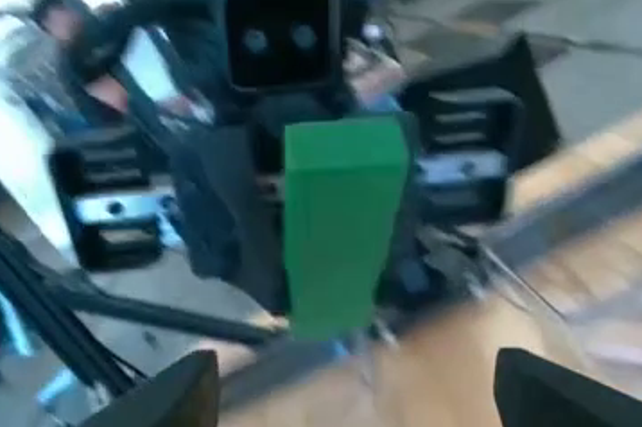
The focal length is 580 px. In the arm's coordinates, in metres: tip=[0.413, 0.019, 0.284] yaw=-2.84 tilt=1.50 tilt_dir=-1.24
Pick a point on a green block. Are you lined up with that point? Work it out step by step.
Green block: pixel (347, 156)
Spot straight below the gripper: below the image
Offset right in the image ~ 0.012 m
Offset up in the image ~ 0.061 m
Image right, in the arm's axes = (cos(yaw), sin(yaw)) = (cos(-2.84), sin(-2.84)) = (-0.955, -0.297)
Image up, in the arm's axes = (-sin(yaw), cos(yaw)) = (0.297, -0.955)
Move = offset right * image right + offset up * image up = 0.012 * (-0.955, -0.297) + 0.061 * (0.297, -0.955) = (0.007, -0.062) m
New position = tip + move = (0.413, 0.019) + (0.007, -0.062) = (0.420, -0.043) m
Distance to move = sqrt(0.007**2 + (-0.062)**2) = 0.062 m
Lined up (within 0.02 m)? 0.062 >= 0.02, so no
